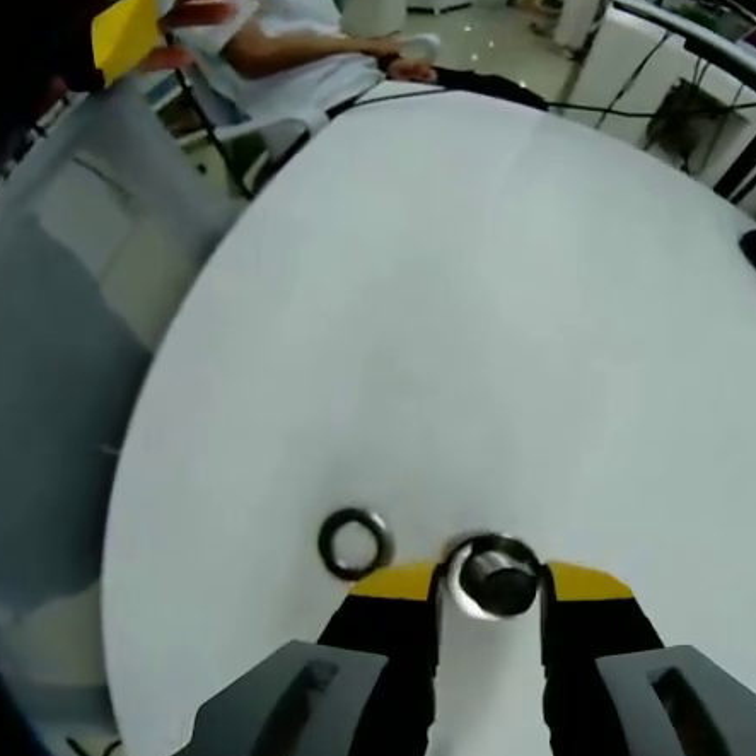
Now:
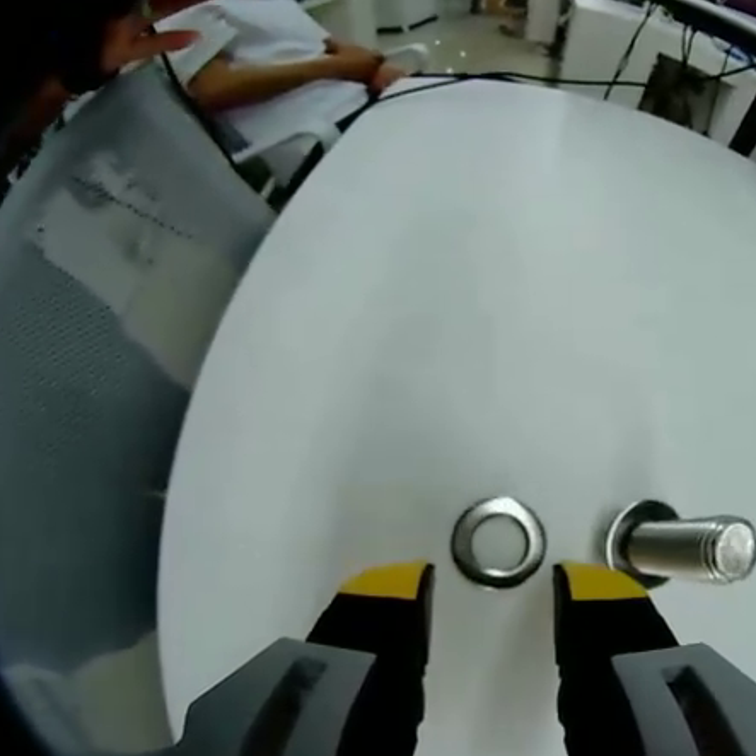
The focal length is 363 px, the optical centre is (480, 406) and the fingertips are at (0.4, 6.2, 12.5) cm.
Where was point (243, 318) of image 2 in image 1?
[204, 309]
